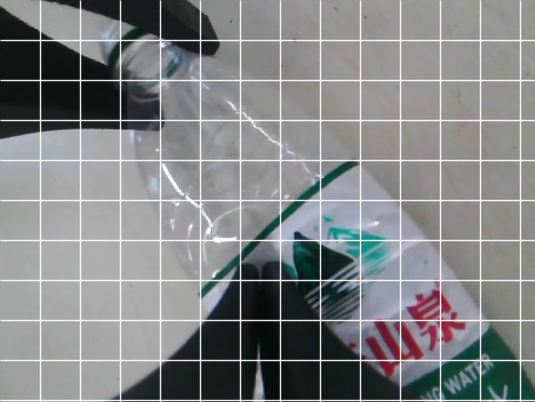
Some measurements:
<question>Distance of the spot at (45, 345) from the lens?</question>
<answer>0.218 m</answer>
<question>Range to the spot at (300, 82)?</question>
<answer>0.148 m</answer>
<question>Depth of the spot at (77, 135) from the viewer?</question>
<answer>0.202 m</answer>
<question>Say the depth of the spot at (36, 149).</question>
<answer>0.214 m</answer>
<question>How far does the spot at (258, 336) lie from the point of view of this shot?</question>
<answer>0.101 m</answer>
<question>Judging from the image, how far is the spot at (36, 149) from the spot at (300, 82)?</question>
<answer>0.147 m</answer>
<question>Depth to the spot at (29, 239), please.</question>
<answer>0.220 m</answer>
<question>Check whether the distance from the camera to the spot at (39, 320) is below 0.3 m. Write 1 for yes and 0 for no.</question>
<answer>1</answer>
